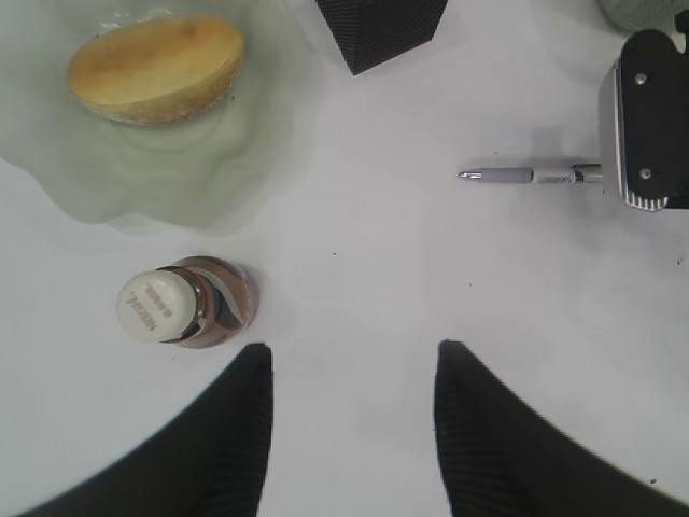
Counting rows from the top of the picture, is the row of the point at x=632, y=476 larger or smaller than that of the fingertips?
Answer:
The row number is larger for the point at x=632, y=476.
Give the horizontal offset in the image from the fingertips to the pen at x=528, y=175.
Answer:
Best guess: 13.7 cm to the right.
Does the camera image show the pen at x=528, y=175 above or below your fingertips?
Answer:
In the camera image, the pen at x=528, y=175 is above the fingertips.
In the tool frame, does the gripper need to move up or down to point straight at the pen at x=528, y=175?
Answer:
Move down.
